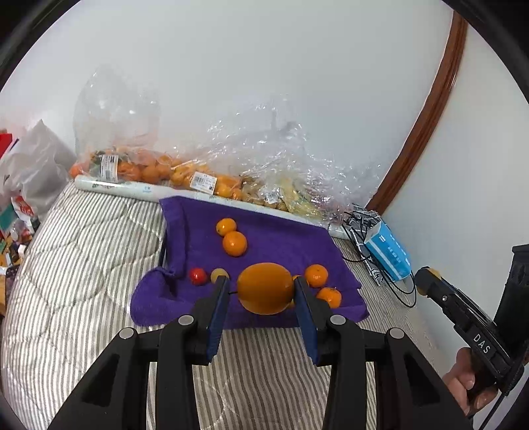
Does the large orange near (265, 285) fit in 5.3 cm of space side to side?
Yes
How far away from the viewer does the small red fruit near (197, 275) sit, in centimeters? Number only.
25.8
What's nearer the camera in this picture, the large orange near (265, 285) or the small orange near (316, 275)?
large orange
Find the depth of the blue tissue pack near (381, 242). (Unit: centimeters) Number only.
45.8
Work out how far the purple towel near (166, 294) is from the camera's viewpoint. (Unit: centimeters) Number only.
21.5
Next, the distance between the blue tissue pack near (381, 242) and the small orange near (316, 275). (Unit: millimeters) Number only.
250
